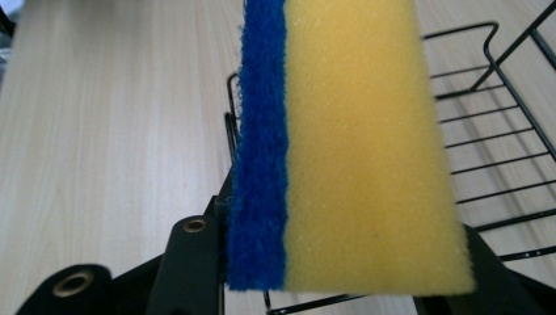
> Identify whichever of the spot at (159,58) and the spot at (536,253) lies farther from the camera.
The spot at (159,58)
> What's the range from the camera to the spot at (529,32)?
Approximately 7.0 in
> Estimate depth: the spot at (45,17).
Approximately 12.1 in
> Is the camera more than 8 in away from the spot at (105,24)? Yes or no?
Yes
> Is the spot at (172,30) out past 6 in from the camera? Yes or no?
Yes
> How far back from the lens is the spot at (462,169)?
Approximately 8.3 in
